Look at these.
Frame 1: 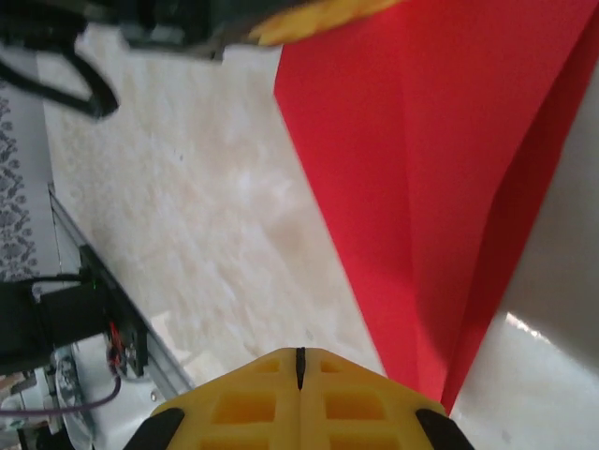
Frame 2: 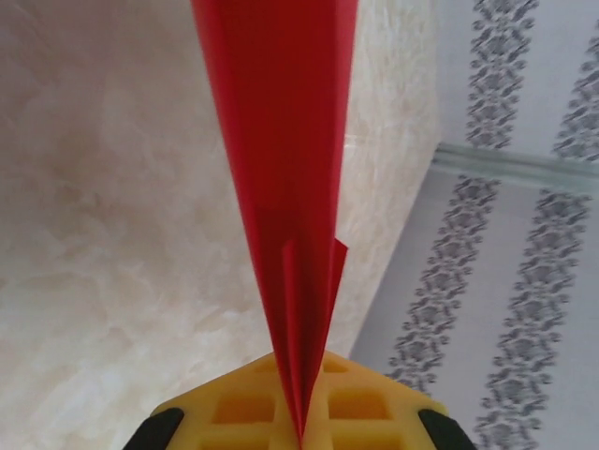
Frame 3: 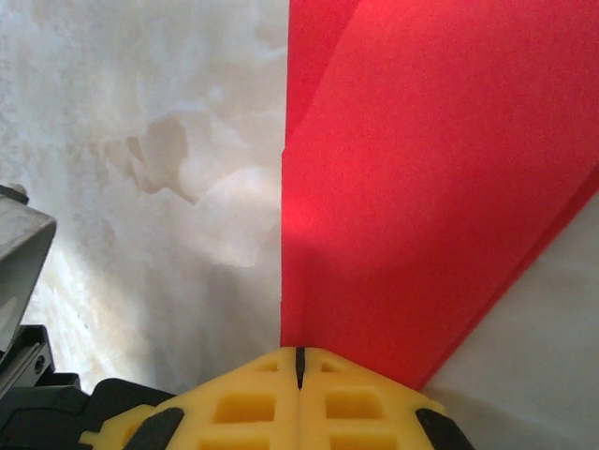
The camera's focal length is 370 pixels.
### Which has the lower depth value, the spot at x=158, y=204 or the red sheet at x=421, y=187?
The red sheet at x=421, y=187.

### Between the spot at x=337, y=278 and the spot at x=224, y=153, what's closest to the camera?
The spot at x=337, y=278.

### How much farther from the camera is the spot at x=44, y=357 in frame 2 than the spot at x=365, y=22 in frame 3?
3.0 inches.

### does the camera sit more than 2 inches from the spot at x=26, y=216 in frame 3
Yes.

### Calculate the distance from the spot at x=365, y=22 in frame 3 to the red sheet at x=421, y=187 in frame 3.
Roughly 1.3 inches.

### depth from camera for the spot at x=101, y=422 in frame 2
Roughly 7.0 inches.

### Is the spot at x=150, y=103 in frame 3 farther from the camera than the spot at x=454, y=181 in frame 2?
No.

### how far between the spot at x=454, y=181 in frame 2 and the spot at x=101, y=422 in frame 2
Roughly 26.0 inches.

